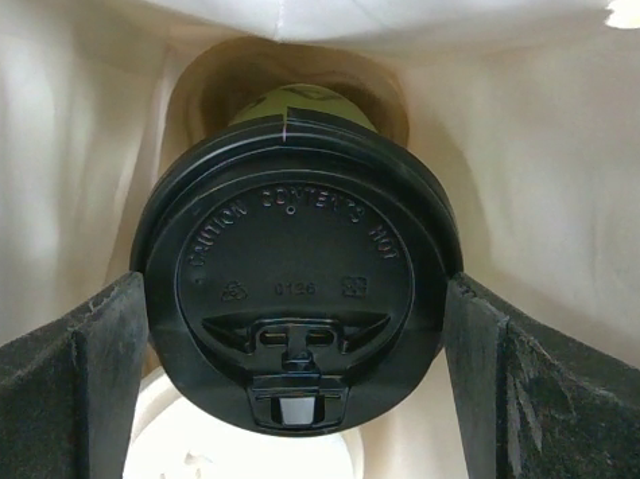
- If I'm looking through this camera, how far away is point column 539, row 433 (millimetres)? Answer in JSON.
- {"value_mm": 89}
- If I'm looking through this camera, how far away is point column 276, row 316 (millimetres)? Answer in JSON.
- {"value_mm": 150}
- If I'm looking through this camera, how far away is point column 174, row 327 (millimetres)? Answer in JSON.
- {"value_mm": 148}
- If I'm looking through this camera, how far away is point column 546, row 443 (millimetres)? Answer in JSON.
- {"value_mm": 87}
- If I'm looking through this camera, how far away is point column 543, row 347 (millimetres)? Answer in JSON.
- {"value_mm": 95}
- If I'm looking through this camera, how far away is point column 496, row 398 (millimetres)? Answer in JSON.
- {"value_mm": 108}
